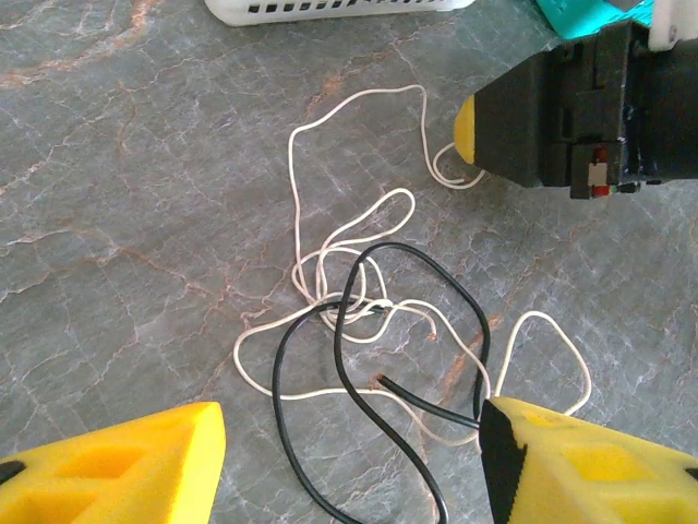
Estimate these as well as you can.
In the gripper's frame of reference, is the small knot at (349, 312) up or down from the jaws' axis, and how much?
1.6 in down

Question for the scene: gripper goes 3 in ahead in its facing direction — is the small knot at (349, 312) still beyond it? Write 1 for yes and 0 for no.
1

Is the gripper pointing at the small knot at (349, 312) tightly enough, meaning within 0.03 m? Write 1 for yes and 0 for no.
0

